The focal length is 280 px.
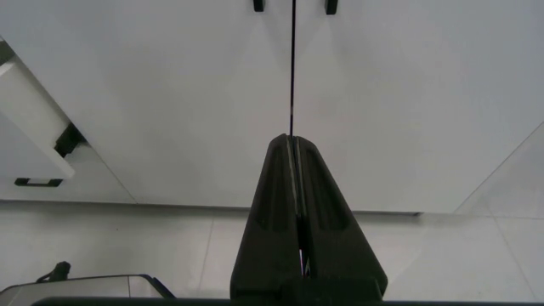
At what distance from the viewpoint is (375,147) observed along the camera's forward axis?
0.494 m

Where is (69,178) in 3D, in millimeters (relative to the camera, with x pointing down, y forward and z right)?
(58, 616, -459)

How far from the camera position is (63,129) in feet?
1.561

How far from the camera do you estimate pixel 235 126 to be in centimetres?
45.6

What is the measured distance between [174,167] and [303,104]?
0.307m

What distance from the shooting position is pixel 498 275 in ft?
2.116

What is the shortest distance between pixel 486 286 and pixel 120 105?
0.859m

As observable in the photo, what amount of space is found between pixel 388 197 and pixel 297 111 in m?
0.359

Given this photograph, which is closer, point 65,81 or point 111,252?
point 65,81

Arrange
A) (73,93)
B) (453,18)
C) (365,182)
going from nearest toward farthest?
(453,18)
(73,93)
(365,182)

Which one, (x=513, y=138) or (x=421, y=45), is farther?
(x=513, y=138)

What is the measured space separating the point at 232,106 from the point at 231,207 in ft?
1.399

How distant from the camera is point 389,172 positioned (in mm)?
557

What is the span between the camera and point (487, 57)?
1.117 feet

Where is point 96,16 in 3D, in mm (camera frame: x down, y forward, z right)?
(-157, 308, -200)

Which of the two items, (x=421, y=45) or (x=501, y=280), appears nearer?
(x=421, y=45)

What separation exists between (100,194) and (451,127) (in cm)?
76.9

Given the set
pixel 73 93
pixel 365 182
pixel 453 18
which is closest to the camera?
pixel 453 18

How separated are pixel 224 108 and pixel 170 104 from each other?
83 millimetres

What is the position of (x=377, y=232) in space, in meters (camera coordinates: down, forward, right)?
(0.208, 0.717, 0.280)

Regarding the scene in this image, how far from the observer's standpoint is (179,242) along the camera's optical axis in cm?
72.2

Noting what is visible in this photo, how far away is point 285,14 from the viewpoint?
302 mm

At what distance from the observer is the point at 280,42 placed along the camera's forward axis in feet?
1.091
